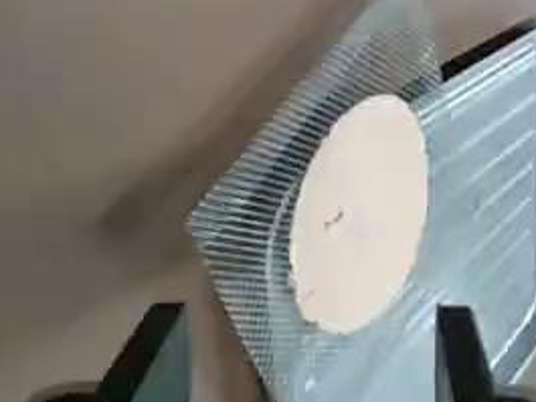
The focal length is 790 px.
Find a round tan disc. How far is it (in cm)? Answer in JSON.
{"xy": [365, 188], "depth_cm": 27.5}
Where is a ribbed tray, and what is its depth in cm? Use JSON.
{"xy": [496, 126], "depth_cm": 38.5}
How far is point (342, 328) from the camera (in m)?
0.28
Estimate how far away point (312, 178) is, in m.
0.25
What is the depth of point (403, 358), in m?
0.34
